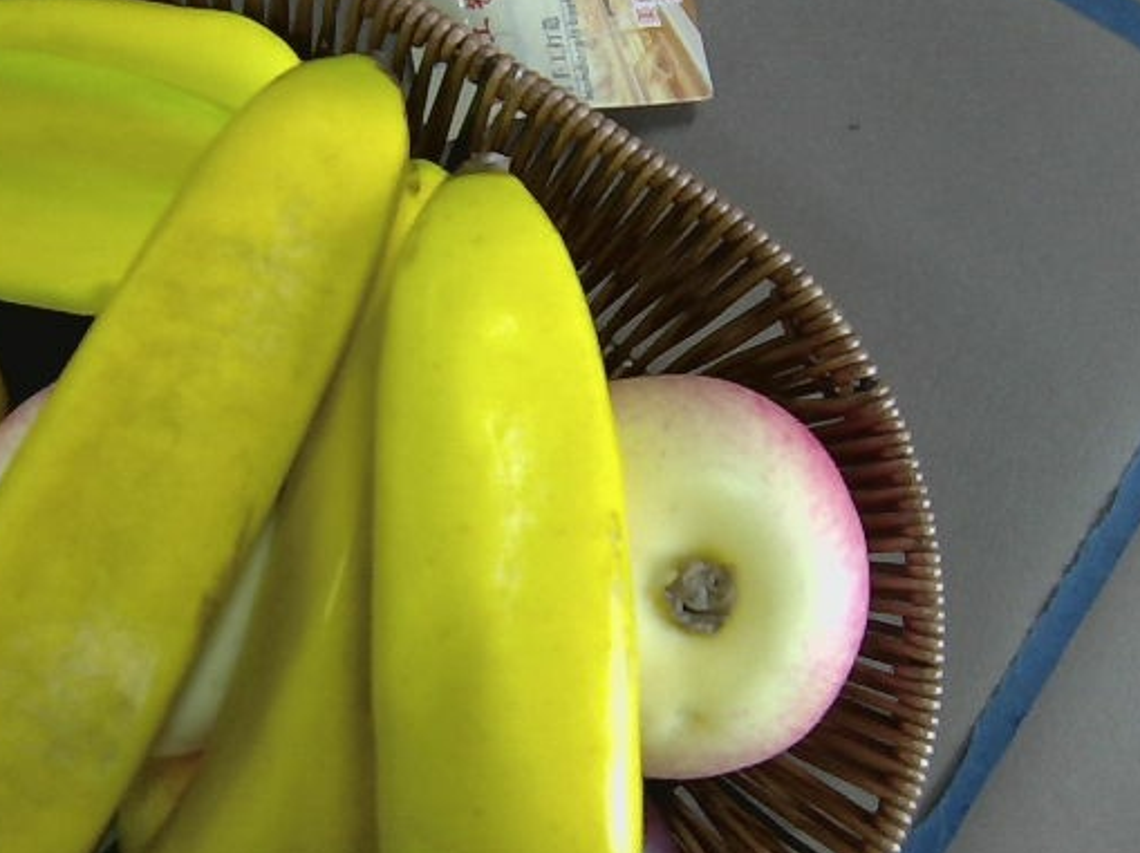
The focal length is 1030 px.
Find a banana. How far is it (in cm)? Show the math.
Pixel: (63, 632)
Edges: (22, 446), (240, 556)
Size in pixels = √((240 - 22)² + (556 - 446)²) = 244 px
Actual size ≈ 3.5 cm
Depth = focal length × actual size / size in pixels = 1030 × 3.5 / 244 = 14.8 cm
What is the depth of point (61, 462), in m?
0.148
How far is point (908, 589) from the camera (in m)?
0.224
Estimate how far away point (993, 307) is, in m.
0.266
